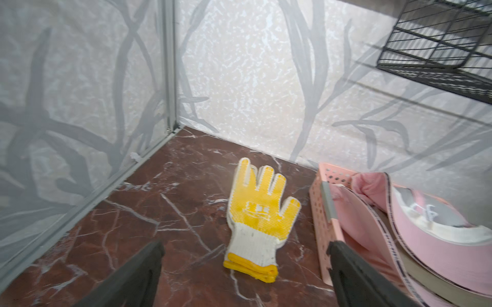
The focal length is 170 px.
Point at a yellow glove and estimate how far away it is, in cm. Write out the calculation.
Location: (262, 210)
Edge pixels: (227, 210), (289, 231)
Apparent span = √((289 − 227)² + (231 − 210)²) = 65 px
True span ≈ 12.0 cm
Depth = focal length × true span / apparent span = 170 × 12.0 / 65 = 31.4 cm
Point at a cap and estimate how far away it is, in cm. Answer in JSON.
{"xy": [431, 244], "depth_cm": 26.6}
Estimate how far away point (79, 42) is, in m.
0.262
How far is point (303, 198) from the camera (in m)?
0.401
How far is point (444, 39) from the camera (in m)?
0.323
